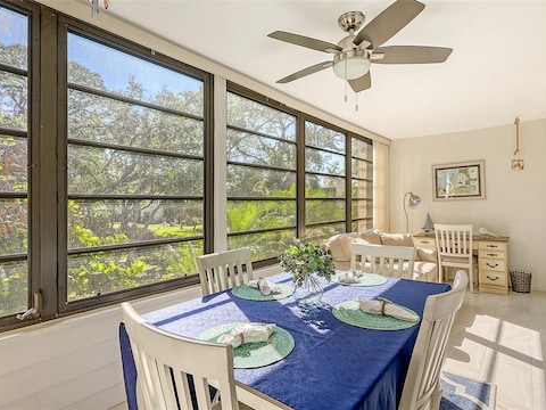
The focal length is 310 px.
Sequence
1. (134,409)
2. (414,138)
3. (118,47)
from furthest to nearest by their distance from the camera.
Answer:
(414,138) > (118,47) > (134,409)

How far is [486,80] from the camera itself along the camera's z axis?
3.08 meters

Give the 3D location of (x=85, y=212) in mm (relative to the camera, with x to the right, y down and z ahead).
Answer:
(-1200, 47, 1990)

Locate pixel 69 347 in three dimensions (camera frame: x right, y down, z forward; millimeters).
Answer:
(-1175, 825, 1794)

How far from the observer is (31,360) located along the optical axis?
1.66 metres

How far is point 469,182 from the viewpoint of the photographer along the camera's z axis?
5.13m

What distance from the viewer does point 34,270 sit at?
1.75m

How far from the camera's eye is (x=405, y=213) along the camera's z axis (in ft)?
18.9

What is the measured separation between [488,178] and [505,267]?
1.44 m

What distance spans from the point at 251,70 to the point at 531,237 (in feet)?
15.5

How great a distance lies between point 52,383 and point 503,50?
3.81 m

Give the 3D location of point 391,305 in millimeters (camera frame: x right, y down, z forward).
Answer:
(564, 478, 1497)

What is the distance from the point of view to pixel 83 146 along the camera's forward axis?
1979 mm

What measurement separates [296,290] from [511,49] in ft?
8.21

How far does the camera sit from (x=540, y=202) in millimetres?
4630

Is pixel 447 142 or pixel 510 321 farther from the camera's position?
pixel 447 142

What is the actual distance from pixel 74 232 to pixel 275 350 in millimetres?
1517

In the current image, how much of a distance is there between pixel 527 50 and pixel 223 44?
2.38m

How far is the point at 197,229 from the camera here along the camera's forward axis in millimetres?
2662

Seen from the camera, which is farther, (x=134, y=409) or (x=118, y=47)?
(x=118, y=47)

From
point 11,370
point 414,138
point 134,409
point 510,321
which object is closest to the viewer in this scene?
point 134,409

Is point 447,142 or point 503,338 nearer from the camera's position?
point 503,338

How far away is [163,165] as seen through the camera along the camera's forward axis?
2.42 metres
